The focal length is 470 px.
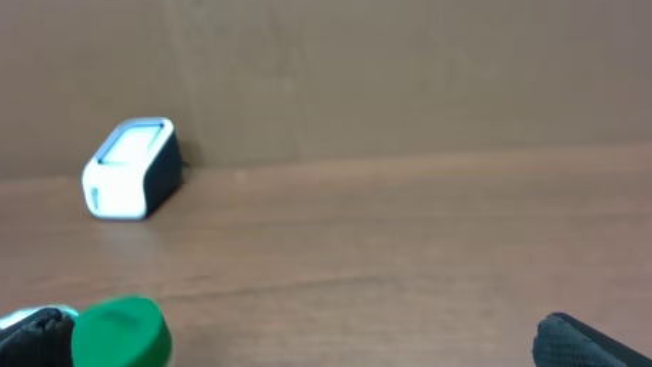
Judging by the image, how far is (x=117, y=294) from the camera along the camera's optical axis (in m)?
0.44

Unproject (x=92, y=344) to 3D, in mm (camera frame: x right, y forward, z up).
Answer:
(-132, 261, -91)

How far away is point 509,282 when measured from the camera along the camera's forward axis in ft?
1.27

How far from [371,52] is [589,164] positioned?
29.2 cm

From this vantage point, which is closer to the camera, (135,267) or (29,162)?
(135,267)

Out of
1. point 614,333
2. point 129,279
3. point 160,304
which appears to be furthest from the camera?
point 129,279

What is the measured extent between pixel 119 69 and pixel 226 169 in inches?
8.24

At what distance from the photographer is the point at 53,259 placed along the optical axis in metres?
0.51

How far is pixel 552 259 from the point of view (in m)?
0.40

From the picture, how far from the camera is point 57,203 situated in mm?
647

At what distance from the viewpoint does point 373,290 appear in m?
0.40

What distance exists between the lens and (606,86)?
0.56 metres

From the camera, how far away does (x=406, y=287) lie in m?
0.40

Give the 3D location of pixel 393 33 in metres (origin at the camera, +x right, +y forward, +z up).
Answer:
(0.083, 0.567, 0.185)

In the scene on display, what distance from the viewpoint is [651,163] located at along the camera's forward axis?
1.729ft

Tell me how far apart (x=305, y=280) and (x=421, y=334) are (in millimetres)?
119

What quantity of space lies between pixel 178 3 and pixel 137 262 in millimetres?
335

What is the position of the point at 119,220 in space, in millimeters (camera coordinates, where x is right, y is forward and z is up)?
(-259, 576, -46)

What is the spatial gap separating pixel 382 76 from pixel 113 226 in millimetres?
385

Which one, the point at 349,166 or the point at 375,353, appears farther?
the point at 349,166

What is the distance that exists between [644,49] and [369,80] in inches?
12.55

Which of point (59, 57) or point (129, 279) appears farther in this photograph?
point (59, 57)

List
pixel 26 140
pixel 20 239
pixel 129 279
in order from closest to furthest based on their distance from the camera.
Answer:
1. pixel 129 279
2. pixel 20 239
3. pixel 26 140
